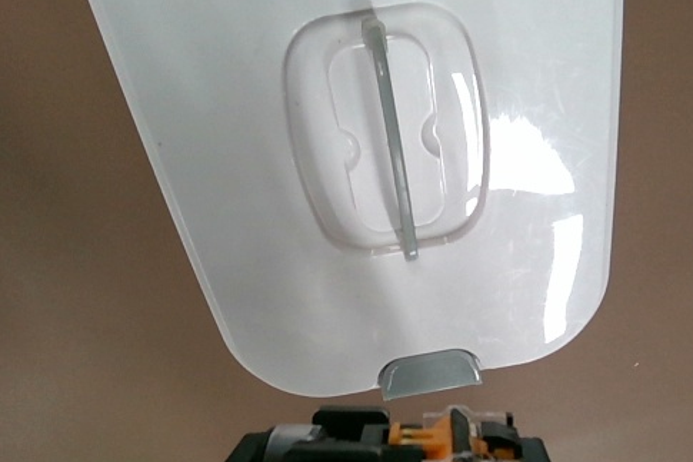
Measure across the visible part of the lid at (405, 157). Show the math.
Real size ≈ 23.6 cm
Edge pixels: (149, 157), (613, 157)
Apparent size = 613 − 149 = 464 px
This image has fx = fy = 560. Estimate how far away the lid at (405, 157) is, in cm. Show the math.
Depth = focal length × real size / apparent size = 560 × 23.6 / 464 = 28.5 cm
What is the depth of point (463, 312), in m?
0.33
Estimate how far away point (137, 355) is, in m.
0.50
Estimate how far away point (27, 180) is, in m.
0.42
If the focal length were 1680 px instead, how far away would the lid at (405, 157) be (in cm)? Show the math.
Depth = focal length × real size / apparent size = 1680 × 23.6 / 464 = 85.4 cm
